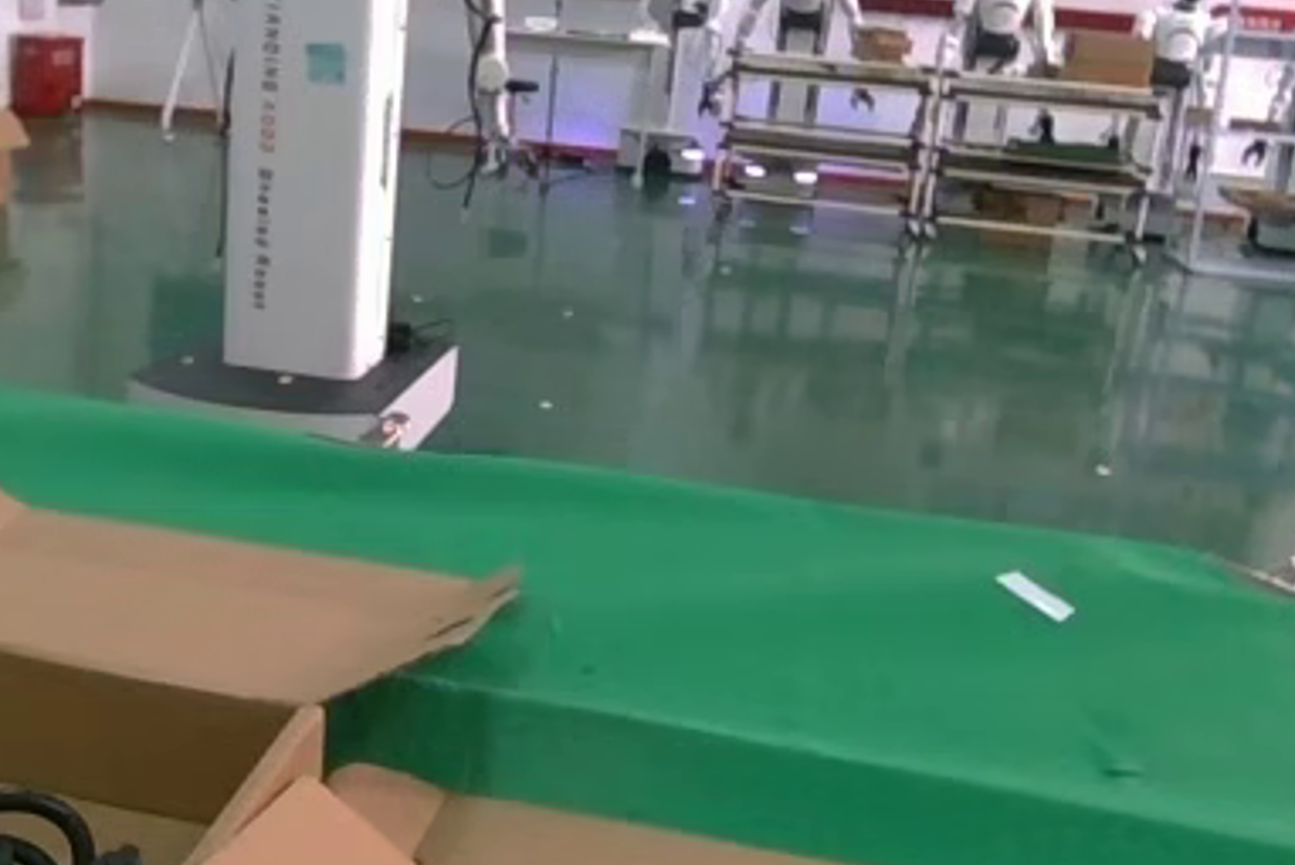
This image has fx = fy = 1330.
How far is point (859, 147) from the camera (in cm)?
581.1
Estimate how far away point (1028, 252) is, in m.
5.486
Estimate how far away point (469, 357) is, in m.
3.700
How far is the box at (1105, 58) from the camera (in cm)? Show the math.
Actual size ≈ 34.1 cm
Edge pixels: (1068, 53), (1152, 65)
Apparent size = √((1152 − 1068)² + (65 − 53)²) = 85 px
Depth = focal length × actual size / apparent size = 1330 × 34.1 / 85 = 533.6 cm
